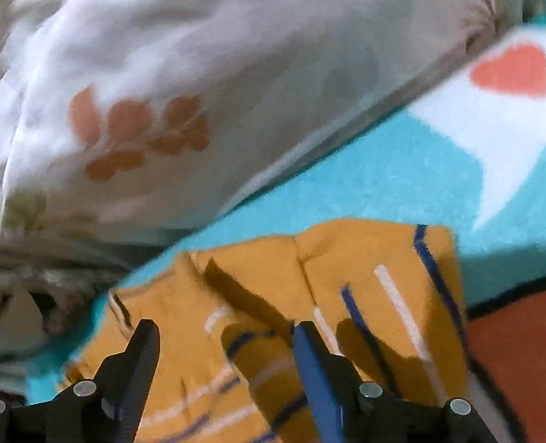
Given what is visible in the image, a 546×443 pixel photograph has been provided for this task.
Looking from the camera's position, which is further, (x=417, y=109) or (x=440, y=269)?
(x=417, y=109)

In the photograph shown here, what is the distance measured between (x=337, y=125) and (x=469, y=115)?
8.4 cm

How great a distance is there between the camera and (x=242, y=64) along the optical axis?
12.0 centimetres

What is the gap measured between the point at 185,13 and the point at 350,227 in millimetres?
137

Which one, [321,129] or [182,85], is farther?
[321,129]

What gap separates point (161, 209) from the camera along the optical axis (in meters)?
0.205

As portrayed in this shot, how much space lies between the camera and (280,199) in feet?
0.739

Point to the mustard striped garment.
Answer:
[282, 353]

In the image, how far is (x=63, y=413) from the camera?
53 mm

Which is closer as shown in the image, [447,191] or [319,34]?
[319,34]

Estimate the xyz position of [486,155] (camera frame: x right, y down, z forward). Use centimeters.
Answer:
(12.0, -3.8, 14.6)

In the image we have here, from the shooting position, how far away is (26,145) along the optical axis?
0.432 ft

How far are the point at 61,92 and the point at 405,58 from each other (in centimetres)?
16.6

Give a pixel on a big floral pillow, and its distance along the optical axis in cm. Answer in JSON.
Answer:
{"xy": [147, 110], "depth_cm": 12.8}

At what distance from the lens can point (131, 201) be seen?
18.6cm

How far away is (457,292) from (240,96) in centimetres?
13.6

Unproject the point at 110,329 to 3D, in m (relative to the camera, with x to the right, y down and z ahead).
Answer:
(-0.172, 0.115, 0.295)

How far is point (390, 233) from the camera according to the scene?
163 mm

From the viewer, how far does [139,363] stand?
3.29 inches
